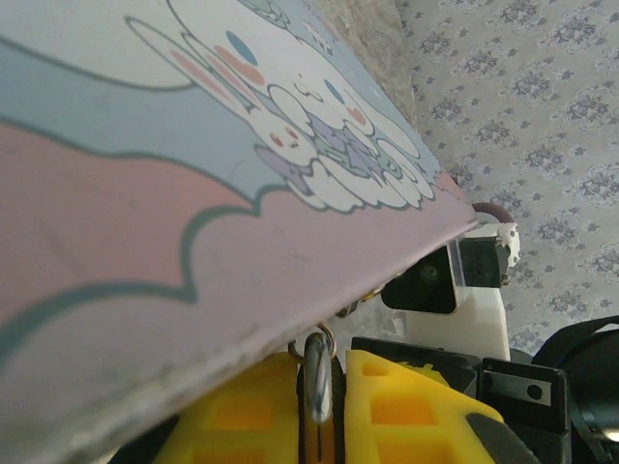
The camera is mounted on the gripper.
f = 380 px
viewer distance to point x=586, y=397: 6.9in.
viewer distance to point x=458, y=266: 6.3in.
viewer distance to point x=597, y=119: 20.3in.
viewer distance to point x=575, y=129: 20.8in.
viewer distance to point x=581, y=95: 20.6in.
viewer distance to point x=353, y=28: 16.3in.
